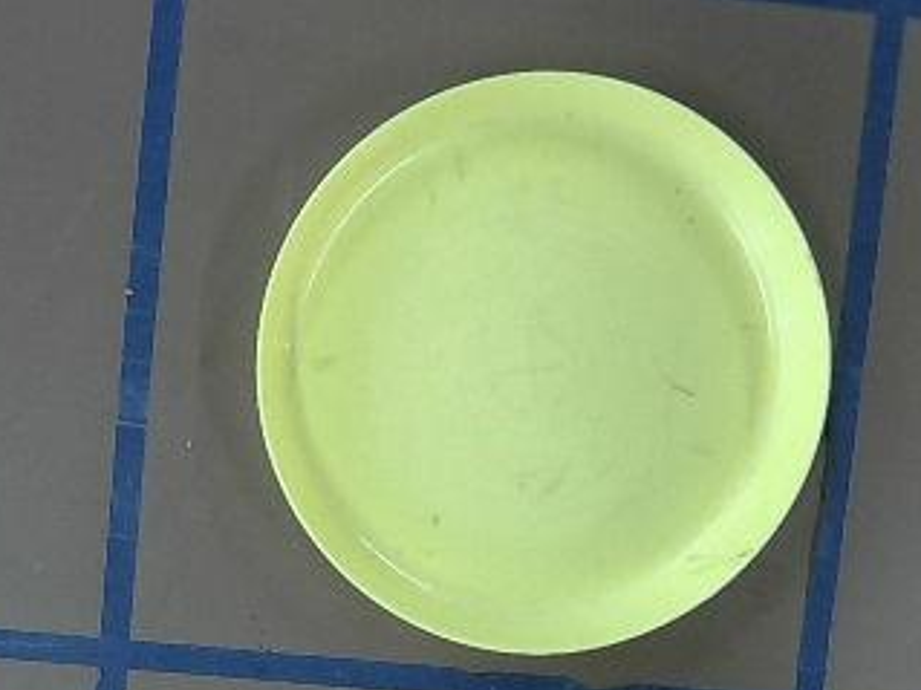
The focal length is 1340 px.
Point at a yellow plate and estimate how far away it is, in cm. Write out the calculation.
Pixel: (544, 333)
Edges: (542, 73), (542, 651)
Span in the image = 651 - 73 = 578 px
True span ~ 18.6 cm
Depth = focal length * true span / span in the image = 1340 * 18.6 / 578 = 43.1 cm
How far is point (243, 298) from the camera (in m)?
0.439
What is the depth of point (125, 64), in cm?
43.2
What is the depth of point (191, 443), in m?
0.443
